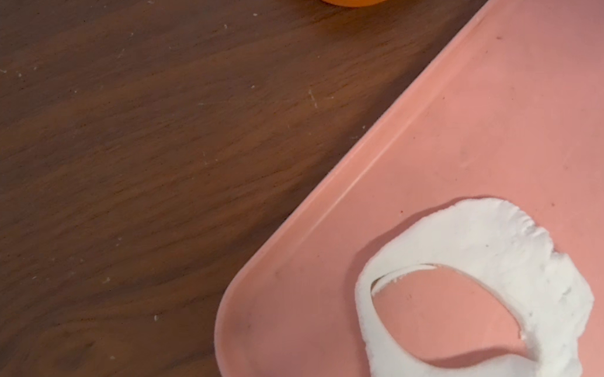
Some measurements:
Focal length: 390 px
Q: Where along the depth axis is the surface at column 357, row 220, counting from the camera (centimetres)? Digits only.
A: 17
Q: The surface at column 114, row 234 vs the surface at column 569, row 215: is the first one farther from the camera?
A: yep
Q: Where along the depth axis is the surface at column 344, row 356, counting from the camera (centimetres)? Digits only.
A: 17
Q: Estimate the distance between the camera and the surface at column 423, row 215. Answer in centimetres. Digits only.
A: 17
